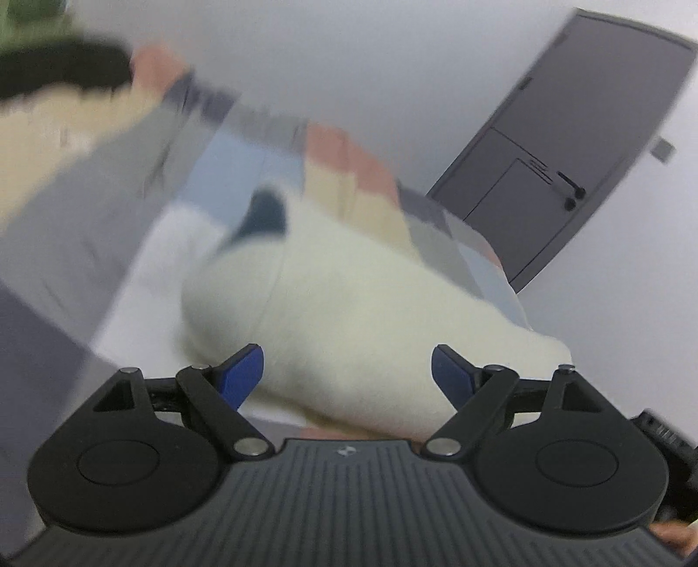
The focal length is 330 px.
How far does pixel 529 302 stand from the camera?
3.607 feet

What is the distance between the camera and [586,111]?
103.6 centimetres

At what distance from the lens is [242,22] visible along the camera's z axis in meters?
1.008

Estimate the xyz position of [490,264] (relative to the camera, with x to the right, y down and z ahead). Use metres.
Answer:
(0.284, -0.034, 0.648)

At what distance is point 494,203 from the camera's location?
4.577ft

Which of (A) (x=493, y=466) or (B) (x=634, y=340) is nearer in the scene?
(A) (x=493, y=466)

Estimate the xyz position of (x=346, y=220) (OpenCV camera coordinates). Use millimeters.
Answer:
(-8, -73, 403)

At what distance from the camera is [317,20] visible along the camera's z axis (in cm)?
106.6

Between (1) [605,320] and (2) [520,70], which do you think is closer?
(1) [605,320]

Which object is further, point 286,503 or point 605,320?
point 605,320

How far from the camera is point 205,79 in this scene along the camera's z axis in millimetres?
1154

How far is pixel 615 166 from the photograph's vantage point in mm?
897

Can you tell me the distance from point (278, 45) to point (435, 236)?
117.0 centimetres

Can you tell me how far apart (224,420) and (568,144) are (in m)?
1.526

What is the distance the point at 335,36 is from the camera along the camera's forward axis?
1.132m

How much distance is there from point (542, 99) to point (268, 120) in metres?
1.487

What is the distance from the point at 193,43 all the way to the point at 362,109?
0.846m

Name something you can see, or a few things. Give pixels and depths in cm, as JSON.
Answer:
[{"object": "grey door", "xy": [562, 152], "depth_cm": 112.5}]
